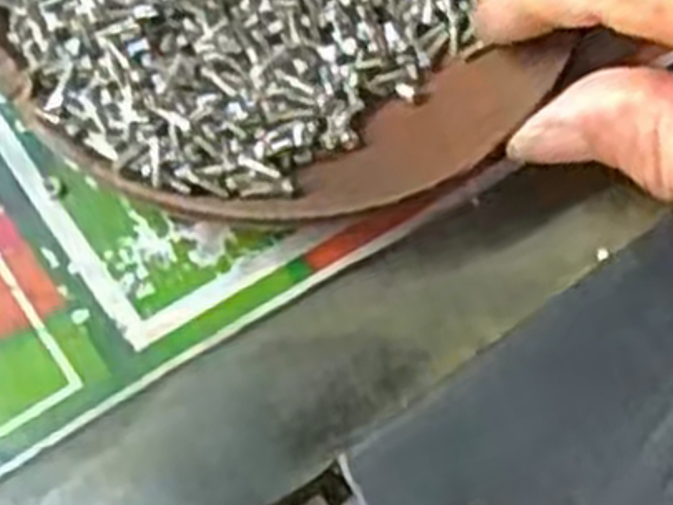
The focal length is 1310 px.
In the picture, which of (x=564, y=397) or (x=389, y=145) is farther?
(x=389, y=145)

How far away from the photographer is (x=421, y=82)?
9.64 inches

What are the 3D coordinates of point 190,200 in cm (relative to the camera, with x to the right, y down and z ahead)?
(-2.5, -0.9, 22.7)

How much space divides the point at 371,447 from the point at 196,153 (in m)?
0.060

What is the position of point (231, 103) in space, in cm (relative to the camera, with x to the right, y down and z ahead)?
(-1.9, -2.7, 23.5)

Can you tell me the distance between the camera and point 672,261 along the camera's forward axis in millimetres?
227

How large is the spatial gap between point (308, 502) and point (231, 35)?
86 millimetres

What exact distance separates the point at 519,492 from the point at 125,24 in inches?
4.24

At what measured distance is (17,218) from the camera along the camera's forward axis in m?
0.244

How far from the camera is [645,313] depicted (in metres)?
0.222

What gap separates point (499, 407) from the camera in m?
0.217

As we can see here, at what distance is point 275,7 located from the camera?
0.244 m

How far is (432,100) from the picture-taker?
0.243m

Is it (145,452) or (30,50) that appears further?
(30,50)

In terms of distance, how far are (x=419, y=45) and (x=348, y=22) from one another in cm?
1.4

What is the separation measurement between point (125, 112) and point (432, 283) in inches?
2.47

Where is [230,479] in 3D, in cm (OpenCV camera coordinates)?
(-1.7, 3.7, 21.7)

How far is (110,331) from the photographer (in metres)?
0.232

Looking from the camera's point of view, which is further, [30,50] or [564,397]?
[30,50]

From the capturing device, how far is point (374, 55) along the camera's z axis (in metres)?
0.245

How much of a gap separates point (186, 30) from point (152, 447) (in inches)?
2.97
